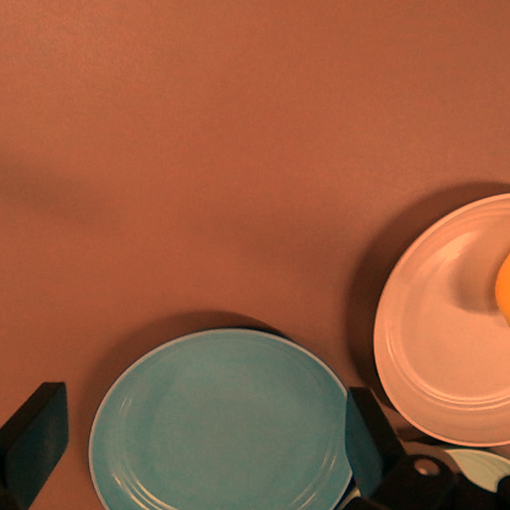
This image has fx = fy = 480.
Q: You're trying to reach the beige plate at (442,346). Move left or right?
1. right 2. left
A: 1. right
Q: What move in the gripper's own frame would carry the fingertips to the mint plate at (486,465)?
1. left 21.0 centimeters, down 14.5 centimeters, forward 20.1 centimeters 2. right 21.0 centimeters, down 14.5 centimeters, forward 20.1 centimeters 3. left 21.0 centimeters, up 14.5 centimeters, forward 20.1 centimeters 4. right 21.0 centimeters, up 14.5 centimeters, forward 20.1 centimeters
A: 2. right 21.0 centimeters, down 14.5 centimeters, forward 20.1 centimeters
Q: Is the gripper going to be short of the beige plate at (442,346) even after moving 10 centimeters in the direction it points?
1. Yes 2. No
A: 1. Yes
